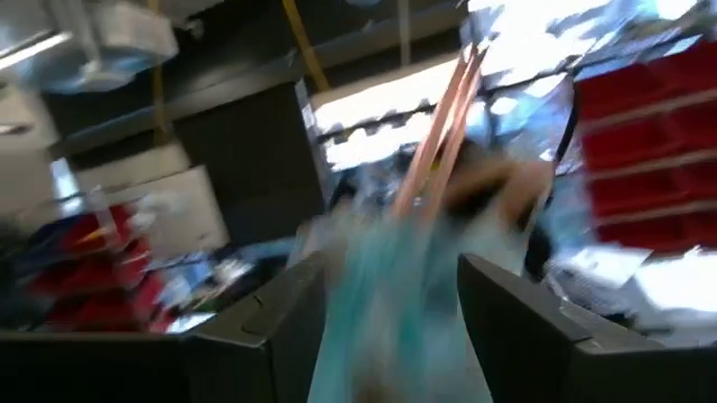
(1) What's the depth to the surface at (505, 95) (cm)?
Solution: About 320 centimeters
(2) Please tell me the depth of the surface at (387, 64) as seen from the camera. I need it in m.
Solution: About 3.31 meters
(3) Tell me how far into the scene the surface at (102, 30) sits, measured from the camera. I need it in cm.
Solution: About 283 centimeters
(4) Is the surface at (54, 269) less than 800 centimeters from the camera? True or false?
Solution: True
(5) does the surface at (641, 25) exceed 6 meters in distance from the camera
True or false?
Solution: False
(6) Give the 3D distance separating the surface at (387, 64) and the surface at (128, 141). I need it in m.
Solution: About 2.78 meters
